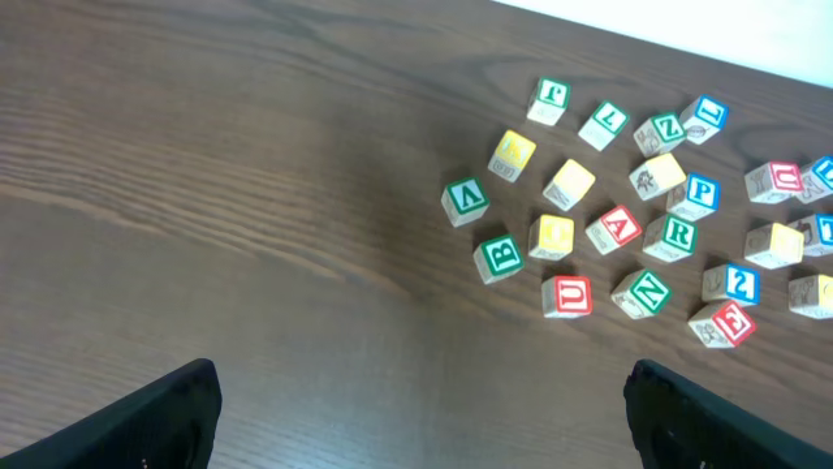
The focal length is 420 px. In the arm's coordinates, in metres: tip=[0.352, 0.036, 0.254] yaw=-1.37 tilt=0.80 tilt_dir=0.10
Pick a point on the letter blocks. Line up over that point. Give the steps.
Letter blocks: at (677, 237)
Spot straight below the gripper: (383, 385)
Offset right in the image ≈ 0.254 m
Offset up in the image ≈ 0.125 m
Image right, in the arm's axes = (cos(yaw), sin(yaw)) = (cos(-1.37), sin(-1.37)) = (0.199, -0.980)
Image up, in the arm's axes = (-sin(yaw), cos(yaw)) = (0.980, 0.199)
Move = offset right × image right + offset up × image up = 0.254 × (0.199, -0.980) + 0.125 × (0.980, 0.199) = (0.173, -0.224) m
Goal = tip + move = (0.352, 0.036) + (0.173, -0.224) = (0.525, -0.188) m
Distance to move = √(0.173² + (-0.224)²) = 0.283 m
Lined up before moving (within 0.02 m)? 0.283 ≥ 0.02, so no
